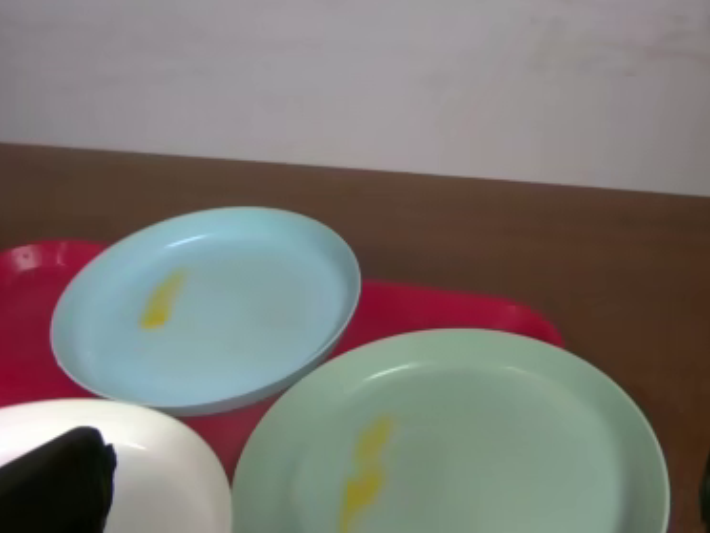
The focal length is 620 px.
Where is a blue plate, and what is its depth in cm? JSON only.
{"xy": [203, 314], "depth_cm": 40.1}
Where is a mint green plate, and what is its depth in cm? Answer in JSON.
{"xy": [453, 459], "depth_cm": 29.8}
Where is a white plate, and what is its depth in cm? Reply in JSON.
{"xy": [168, 520], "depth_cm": 27.3}
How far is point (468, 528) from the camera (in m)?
0.266
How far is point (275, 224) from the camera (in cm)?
45.9
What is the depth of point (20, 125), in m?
0.701
